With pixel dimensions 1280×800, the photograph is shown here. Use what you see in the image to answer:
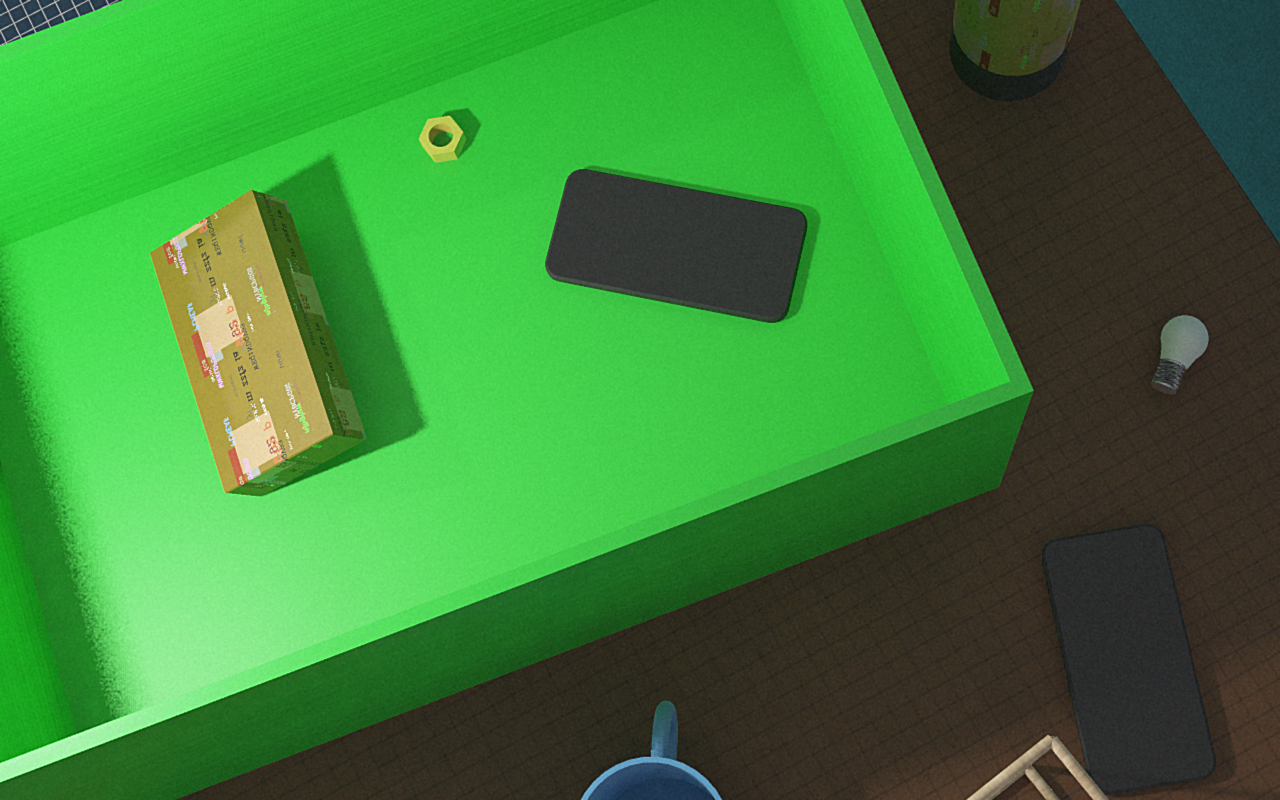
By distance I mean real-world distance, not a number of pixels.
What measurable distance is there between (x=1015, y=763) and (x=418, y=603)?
15.66 inches

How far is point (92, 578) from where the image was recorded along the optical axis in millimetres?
1288

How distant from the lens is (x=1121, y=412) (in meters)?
1.261

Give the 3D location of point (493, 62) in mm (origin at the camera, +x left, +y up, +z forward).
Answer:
(98, 227, 1360)

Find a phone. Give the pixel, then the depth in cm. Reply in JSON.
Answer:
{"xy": [1127, 659], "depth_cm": 121.2}

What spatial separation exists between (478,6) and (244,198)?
191mm

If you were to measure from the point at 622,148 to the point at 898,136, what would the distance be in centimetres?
28.1

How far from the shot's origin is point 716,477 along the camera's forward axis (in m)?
1.270

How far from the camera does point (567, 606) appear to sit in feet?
3.709

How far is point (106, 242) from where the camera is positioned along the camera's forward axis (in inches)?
53.14

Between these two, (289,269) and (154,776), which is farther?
(289,269)

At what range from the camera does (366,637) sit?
3.414 feet

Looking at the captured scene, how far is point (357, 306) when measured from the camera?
52.04 inches

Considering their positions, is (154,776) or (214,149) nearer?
(154,776)

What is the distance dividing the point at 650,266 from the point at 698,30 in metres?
0.172

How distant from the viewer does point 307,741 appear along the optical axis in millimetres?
1227

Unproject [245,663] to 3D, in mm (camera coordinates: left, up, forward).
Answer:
(246, -165, 1265)

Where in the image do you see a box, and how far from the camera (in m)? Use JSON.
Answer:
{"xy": [256, 345], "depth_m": 1.262}

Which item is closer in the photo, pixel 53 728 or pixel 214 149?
pixel 53 728
